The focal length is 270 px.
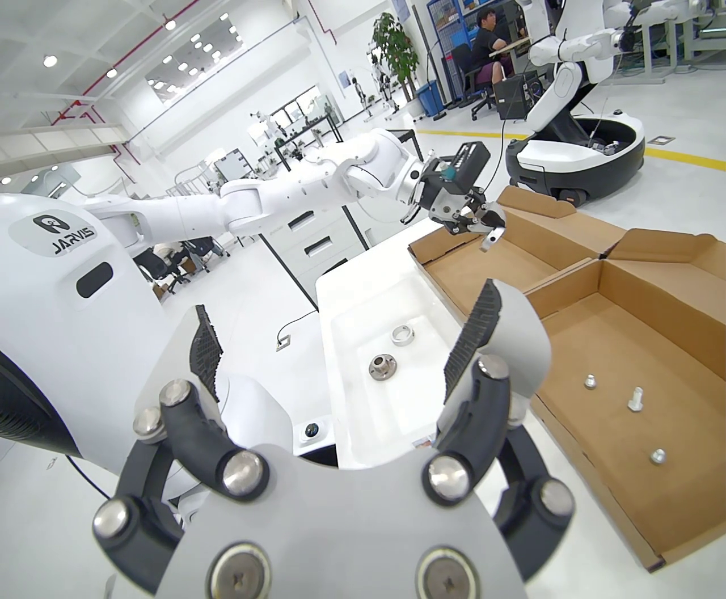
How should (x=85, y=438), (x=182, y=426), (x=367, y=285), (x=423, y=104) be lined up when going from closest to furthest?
(x=182, y=426) → (x=85, y=438) → (x=367, y=285) → (x=423, y=104)

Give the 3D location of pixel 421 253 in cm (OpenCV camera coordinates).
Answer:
(18.7, -9.8, 70.4)

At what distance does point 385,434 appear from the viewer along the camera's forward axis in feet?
1.418

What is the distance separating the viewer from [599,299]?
416 mm

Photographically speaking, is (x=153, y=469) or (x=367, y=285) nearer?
(x=153, y=469)

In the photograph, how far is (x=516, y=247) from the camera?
59.6 centimetres

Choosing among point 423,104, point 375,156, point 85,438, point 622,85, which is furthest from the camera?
point 423,104

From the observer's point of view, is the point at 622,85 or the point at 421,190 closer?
the point at 421,190

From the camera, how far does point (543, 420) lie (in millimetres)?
313

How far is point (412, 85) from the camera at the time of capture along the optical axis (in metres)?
4.896

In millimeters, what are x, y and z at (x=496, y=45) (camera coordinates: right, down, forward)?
(1883, -3123, 3187)

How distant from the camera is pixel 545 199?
0.682 meters

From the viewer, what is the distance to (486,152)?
0.356 meters

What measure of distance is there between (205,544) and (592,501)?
399 millimetres

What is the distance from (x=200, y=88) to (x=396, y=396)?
729.5 centimetres

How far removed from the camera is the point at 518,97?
2.887m

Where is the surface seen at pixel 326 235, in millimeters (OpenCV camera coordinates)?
(-97, -237, 1161)

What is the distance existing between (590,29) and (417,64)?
4880 mm

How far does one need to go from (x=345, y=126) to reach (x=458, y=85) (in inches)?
94.01

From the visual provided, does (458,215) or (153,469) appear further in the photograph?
(458,215)

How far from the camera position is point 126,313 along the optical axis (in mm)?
368

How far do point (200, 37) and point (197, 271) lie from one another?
4684 millimetres

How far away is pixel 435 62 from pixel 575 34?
15.195ft
